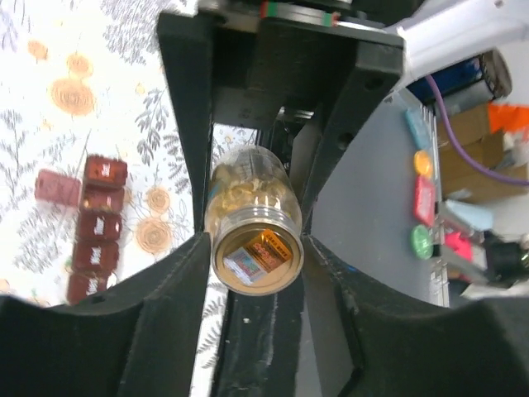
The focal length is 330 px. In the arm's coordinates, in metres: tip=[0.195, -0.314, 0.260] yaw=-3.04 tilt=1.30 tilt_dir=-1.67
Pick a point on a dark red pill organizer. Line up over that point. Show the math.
Dark red pill organizer: at (97, 196)
Spot straight below the gripper: (255, 240)
Error right in the picture ≈ -0.040 m
Error up in the picture ≈ 0.077 m
Picture right, in the arm's axes = (cos(yaw), sin(yaw)) = (cos(-3.04), sin(-3.04)) = (-0.995, -0.101)
Picture up, in the arm's axes = (-sin(yaw), cos(yaw)) = (0.101, -0.995)
Move = error right × picture right + error up × picture up = -0.040 × (-0.995, -0.101) + 0.077 × (0.101, -0.995) = (0.048, -0.073) m
Target = tip + move = (0.195, -0.314) + (0.048, -0.073) = (0.243, -0.387) m
Length of the move = √(0.048² + (-0.073)²) = 0.087 m
Lined up before the move (within 0.02 m)? 0.087 ≥ 0.02, so no
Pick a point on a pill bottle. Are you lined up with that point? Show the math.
Pill bottle: at (254, 222)
Spot straight below the gripper: (255, 240)
Error right in the picture ≈ -0.013 m
Error up in the picture ≈ 0.002 m
Picture right, in the arm's axes = (cos(yaw), sin(yaw)) = (cos(-3.04), sin(-3.04)) = (-0.995, -0.101)
Picture up, in the arm's axes = (-sin(yaw), cos(yaw)) = (0.101, -0.995)
Move = error right × picture right + error up × picture up = -0.013 × (-0.995, -0.101) + 0.002 × (0.101, -0.995) = (0.013, -0.001) m
Target = tip + move = (0.195, -0.314) + (0.013, -0.001) = (0.208, -0.315) m
Length of the move = √(0.013² + (-0.001)²) = 0.013 m
Lined up (within 0.02 m)? 0.013 < 0.02, so yes
